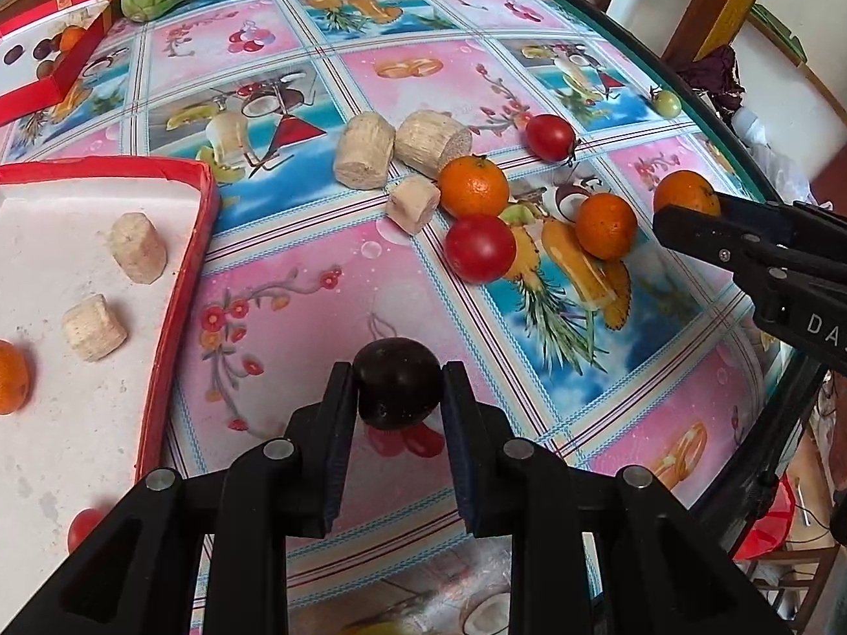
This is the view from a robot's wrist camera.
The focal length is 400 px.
Give an estimate of the distance between the dark fruit at (400, 384) and the red tomato at (479, 241). Use a full sentence.
Answer: A string stretched from the dark fruit at (400, 384) to the red tomato at (479, 241) would measure 8.3 cm.
Tell me if the red tomato at (479, 241) would slide into a 7.1 cm opening without touching the sides.
Answer: yes
which one closer to camera, the red tomato at (479, 241) or the dark fruit at (400, 384)? Use a full sentence.
Answer: Checking the red tomato at (479, 241) against the dark fruit at (400, 384), the one with less depth is the dark fruit.
Find the distance between the large orange at (472, 185) and the camera. Use a full sentence.
Answer: The large orange at (472, 185) lies at roughly 18.0 cm from the camera.
